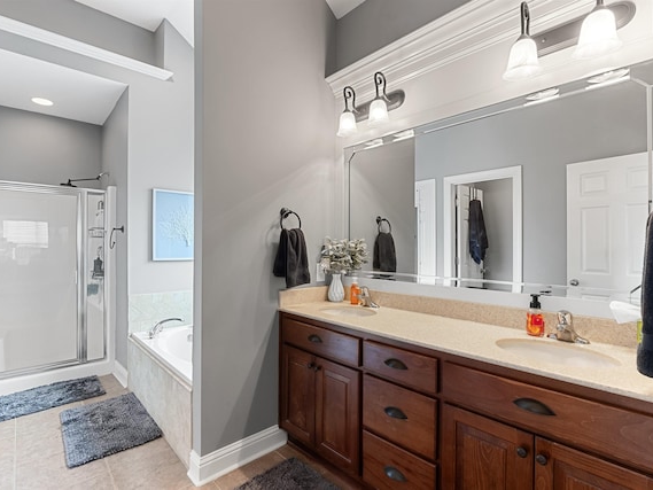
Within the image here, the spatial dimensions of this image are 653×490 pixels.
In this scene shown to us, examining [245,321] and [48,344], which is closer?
[245,321]

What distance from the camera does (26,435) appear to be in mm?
2217

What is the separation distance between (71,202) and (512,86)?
12.3ft

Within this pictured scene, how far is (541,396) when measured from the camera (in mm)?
1113

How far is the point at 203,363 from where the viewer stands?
187 cm

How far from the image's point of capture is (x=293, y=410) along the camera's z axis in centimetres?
206

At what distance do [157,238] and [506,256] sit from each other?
2.83m

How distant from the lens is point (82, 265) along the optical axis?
3.32 metres

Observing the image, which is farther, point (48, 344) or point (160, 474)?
point (48, 344)

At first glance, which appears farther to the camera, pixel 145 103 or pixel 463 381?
pixel 145 103

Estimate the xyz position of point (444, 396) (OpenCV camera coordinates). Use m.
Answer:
(0.46, 0.59, 1.36)

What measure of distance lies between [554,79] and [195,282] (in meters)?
2.02

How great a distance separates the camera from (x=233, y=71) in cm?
196

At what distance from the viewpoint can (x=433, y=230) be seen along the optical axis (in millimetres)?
2073

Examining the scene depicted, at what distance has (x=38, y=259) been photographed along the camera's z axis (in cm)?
312

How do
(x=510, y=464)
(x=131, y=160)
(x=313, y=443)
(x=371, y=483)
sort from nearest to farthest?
(x=510, y=464), (x=371, y=483), (x=313, y=443), (x=131, y=160)

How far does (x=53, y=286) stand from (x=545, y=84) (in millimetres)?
4099

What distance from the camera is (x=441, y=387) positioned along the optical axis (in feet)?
4.49

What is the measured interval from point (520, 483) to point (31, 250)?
395cm

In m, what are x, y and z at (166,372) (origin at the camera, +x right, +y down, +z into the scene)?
(-1.03, 0.82, 2.19)

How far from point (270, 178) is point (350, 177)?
65cm

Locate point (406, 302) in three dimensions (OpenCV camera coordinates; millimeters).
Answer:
(493, 355, 2140)

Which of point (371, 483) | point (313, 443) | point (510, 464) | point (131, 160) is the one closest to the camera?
point (510, 464)
